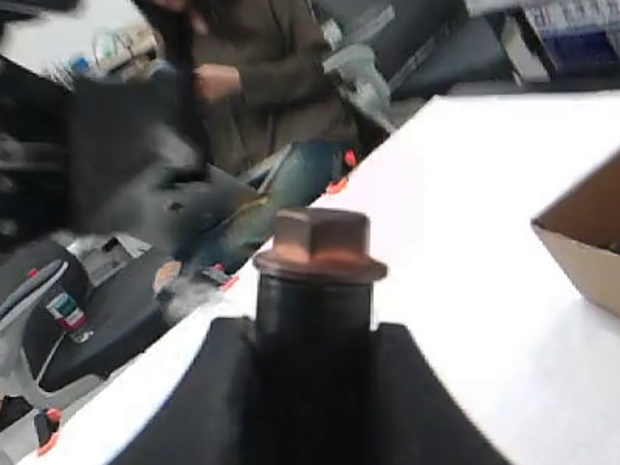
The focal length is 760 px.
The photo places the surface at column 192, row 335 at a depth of 63.0 centimetres.
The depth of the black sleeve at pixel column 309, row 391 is 11.1 centimetres.
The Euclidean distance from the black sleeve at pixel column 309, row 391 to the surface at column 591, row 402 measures 22.8 centimetres.
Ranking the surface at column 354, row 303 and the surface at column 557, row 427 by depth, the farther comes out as the surface at column 557, row 427.
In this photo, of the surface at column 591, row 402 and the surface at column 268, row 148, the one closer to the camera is the surface at column 591, row 402.
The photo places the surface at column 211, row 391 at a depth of 10.0 centimetres.
